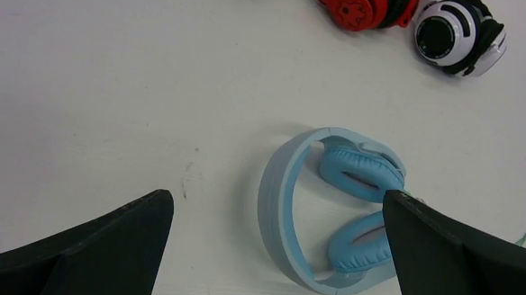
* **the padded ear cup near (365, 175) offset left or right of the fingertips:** 9 cm right
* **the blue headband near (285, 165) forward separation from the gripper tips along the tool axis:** 13 cm
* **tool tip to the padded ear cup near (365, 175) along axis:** 16 cm
